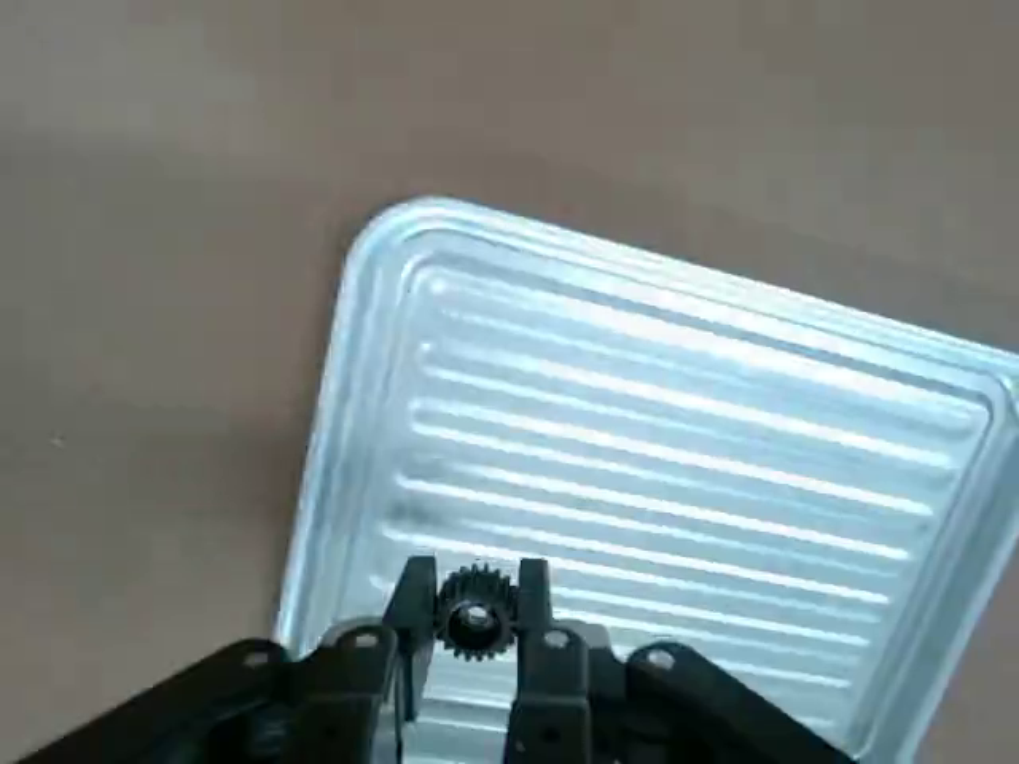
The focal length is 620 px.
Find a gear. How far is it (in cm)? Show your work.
Position in the image: (475, 604)
Endpoints: (476, 565), (476, 658)
Apparent span = 658 - 565 = 93 px
Physical span ~ 2.2 cm
Distance = focal length * physical span / apparent span = 620 * 2.2 / 93 = 14.7 cm
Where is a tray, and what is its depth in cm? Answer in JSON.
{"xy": [755, 473], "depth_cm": 22.2}
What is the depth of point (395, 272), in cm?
18.7
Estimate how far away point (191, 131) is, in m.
0.179
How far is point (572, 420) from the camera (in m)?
0.210
